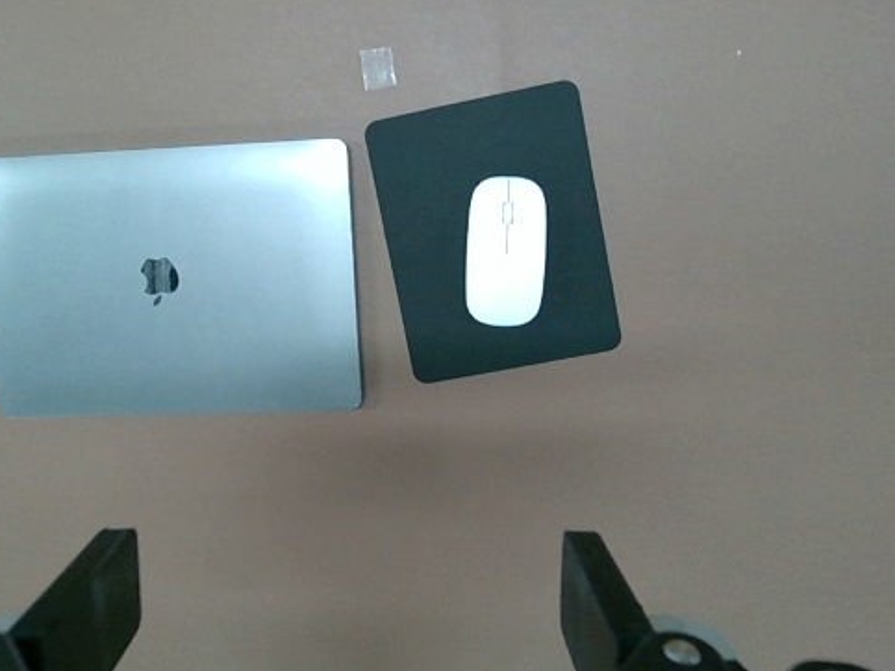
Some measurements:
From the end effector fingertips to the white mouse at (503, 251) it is 40.3 centimeters.
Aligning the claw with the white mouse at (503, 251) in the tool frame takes 9.1 centimeters right and 4.8 centimeters up.
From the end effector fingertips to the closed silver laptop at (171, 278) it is 43.7 centimeters.
